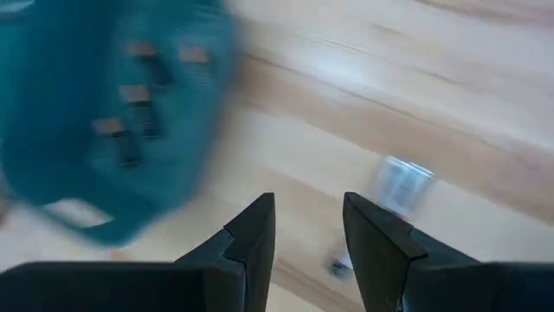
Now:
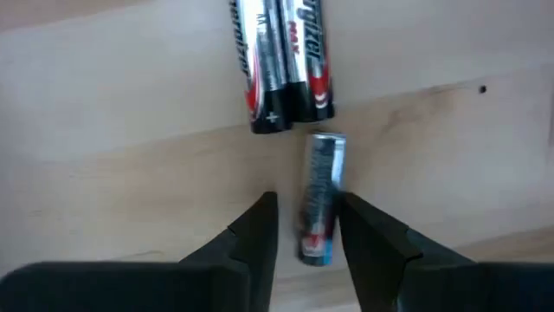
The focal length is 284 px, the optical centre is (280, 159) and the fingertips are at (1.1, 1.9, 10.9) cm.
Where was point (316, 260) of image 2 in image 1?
[339, 270]
